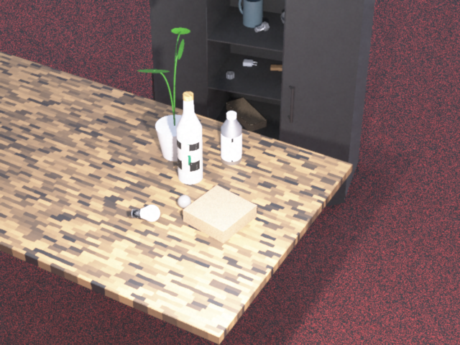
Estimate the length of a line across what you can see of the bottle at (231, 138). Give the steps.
True size ~ 6.4 cm
Edges: (221, 138), (241, 138)
Size in pixels = 241 - 221 = 20 px
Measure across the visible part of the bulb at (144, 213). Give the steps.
True size ~ 8.0 cm
Edges: (131, 213), (159, 213)
Size in pixels = 159 - 131 = 28 px
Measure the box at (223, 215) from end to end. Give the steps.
True size ~ 16.0 cm
Edges: (196, 200), (243, 226)
Size in pixels = sqrt((243 - 196)**2 + (226 - 200)**2) = 54 px
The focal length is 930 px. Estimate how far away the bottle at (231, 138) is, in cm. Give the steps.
Depth = focal length * true size / size in pixels = 930 * 6.4 / 20 = 297.6 cm
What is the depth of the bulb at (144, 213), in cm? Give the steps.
Depth = focal length * true size / size in pixels = 930 * 8.0 / 28 = 265.7 cm
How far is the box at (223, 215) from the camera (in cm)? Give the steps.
Depth = focal length * true size / size in pixels = 930 * 16.0 / 54 = 275.6 cm
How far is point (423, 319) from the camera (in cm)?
337.5
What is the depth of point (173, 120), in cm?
288.9
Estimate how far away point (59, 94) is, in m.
3.247
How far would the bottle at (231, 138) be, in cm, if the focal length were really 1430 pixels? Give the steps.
Depth = focal length * true size / size in pixels = 1430 * 6.4 / 20 = 457.6 cm
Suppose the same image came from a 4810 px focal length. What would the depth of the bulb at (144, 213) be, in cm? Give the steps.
Depth = focal length * true size / size in pixels = 4810 * 8.0 / 28 = 1374.3 cm
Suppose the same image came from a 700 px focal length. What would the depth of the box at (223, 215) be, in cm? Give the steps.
Depth = focal length * true size / size in pixels = 700 * 16.0 / 54 = 207.4 cm
